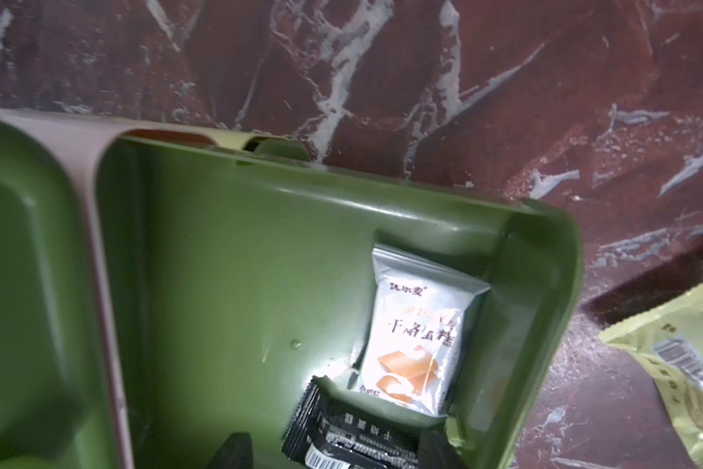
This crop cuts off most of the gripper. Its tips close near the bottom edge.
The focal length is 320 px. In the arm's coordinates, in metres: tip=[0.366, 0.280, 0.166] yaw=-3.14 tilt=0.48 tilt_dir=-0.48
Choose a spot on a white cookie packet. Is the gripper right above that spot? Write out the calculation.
White cookie packet: pixel (426, 294)
Spot straight below the gripper: (398, 340)
Error right in the picture: about 0.012 m
Error up in the picture: about 0.023 m
Picture right, in the arm's axes = (cos(yaw), sin(yaw)) = (cos(-3.14), sin(-3.14)) = (-1.000, -0.002)
Picture up, in the arm's axes = (-sin(yaw), cos(yaw)) = (0.002, -1.000)
Move = error right * picture right + error up * picture up = 0.012 * (-1.000, -0.002) + 0.023 * (0.002, -1.000) = (-0.012, -0.023) m
Goal = tip + move = (0.366, 0.280) + (-0.012, -0.023) = (0.354, 0.257) m
Length of the move = sqrt((-0.012)^2 + (-0.023)^2) = 0.026 m
Lined up (within 0.02 m)? 0.026 >= 0.02, so no
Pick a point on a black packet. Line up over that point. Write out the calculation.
Black packet: pixel (346, 444)
Spot straight below the gripper: (398, 340)
Error right in the picture: about -0.025 m
Error up in the picture: about -0.065 m
Picture right, in the arm's axes = (cos(yaw), sin(yaw)) = (cos(-3.14), sin(-3.14)) = (-1.000, -0.002)
Picture up, in the arm's axes = (-sin(yaw), cos(yaw)) = (0.002, -1.000)
Move = error right * picture right + error up * picture up = -0.025 * (-1.000, -0.002) + (-0.065) * (0.002, -1.000) = (0.025, 0.065) m
Goal = tip + move = (0.366, 0.280) + (0.025, 0.065) = (0.391, 0.345) m
Length of the move = sqrt(0.025^2 + 0.065^2) = 0.070 m
Lined up already (within 0.02 m)? 0.070 >= 0.02, so no
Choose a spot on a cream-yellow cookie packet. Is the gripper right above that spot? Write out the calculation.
Cream-yellow cookie packet: pixel (689, 382)
Spot straight below the gripper: (398, 340)
Error right in the picture: about 0.136 m
Error up in the picture: about -0.020 m
Picture right, in the arm's axes = (cos(yaw), sin(yaw)) = (cos(-3.14), sin(-3.14)) = (-1.000, -0.002)
Picture up, in the arm's axes = (-sin(yaw), cos(yaw)) = (0.002, -1.000)
Move = error right * picture right + error up * picture up = 0.136 * (-1.000, -0.002) + (-0.020) * (0.002, -1.000) = (-0.136, 0.020) m
Goal = tip + move = (0.366, 0.280) + (-0.136, 0.020) = (0.230, 0.300) m
Length of the move = sqrt((-0.136)^2 + 0.020^2) = 0.137 m
Lined up (within 0.02 m)? 0.137 >= 0.02, so no
